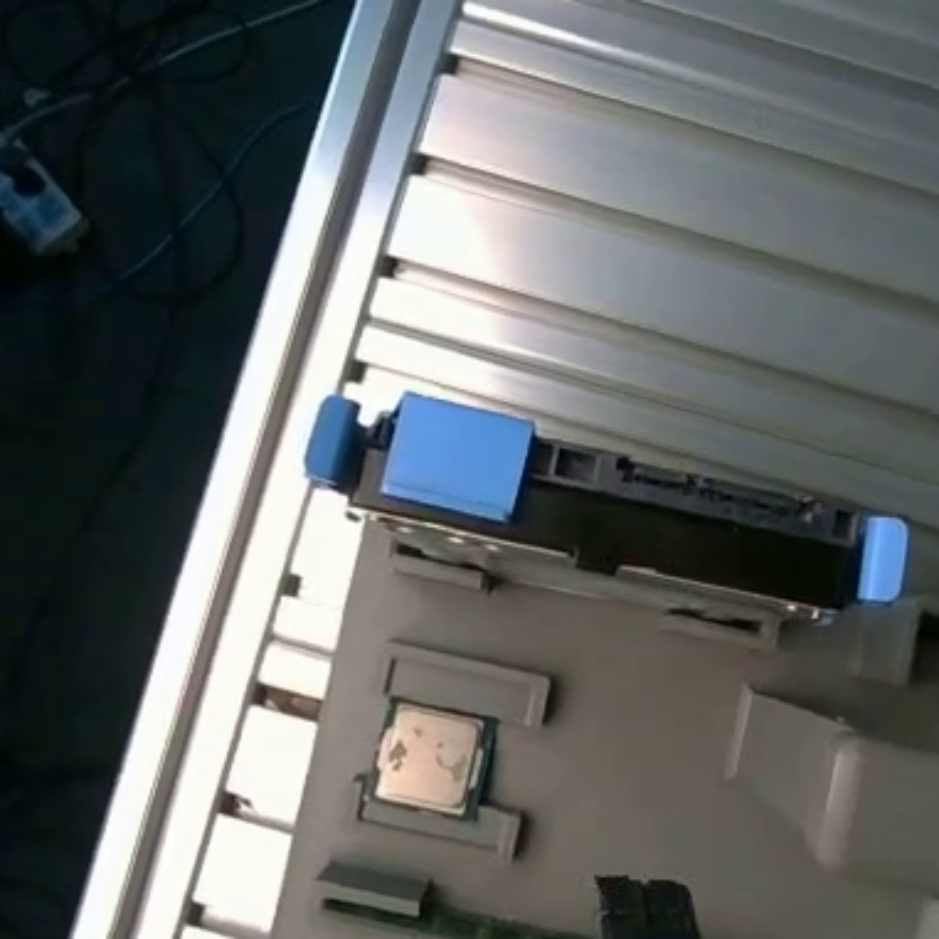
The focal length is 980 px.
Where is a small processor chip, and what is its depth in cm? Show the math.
Position in the image: (434, 762)
Edge pixels: (381, 749), (490, 771)
Size in the image = √((490 − 381)² + (771 − 749)²) = 111 px
True size ≈ 3.7 cm
Depth = focal length × true size / size in the image = 980 × 3.7 / 111 = 32.7 cm
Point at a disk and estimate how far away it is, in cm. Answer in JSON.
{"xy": [627, 508], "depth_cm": 19.2}
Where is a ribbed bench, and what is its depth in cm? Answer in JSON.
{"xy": [824, 220], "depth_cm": 35.3}
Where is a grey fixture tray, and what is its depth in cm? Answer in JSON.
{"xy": [602, 661], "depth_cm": 33.6}
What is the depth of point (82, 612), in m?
1.13
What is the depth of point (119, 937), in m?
0.34
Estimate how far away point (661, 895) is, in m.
0.15
